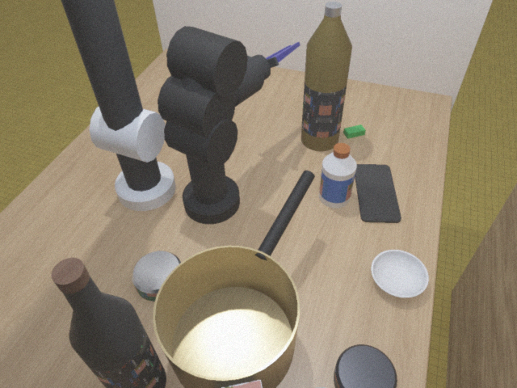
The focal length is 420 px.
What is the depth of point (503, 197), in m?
2.011
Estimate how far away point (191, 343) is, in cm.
65.7
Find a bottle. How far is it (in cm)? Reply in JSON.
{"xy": [107, 331], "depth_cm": 45.3}
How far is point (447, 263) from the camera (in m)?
1.768
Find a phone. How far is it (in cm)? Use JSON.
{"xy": [376, 194], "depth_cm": 85.4}
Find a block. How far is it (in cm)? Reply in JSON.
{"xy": [354, 131], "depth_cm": 97.9}
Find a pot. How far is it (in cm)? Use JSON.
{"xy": [232, 311], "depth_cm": 69.1}
